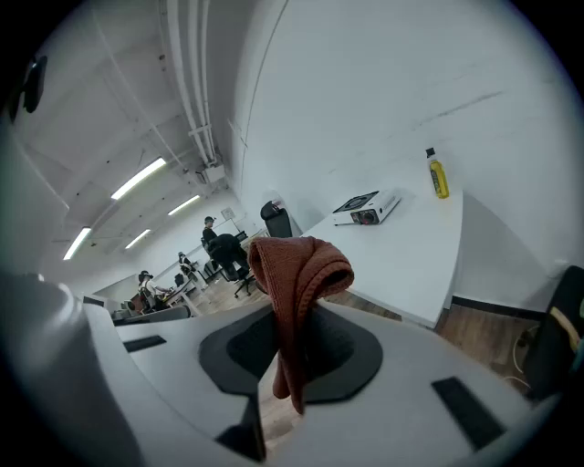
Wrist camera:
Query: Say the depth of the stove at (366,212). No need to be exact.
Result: The depth is 0.55 metres.
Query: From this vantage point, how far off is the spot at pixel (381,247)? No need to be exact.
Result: That's 0.40 metres.
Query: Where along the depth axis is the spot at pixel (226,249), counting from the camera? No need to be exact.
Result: It's roughly 2.17 metres from the lens.
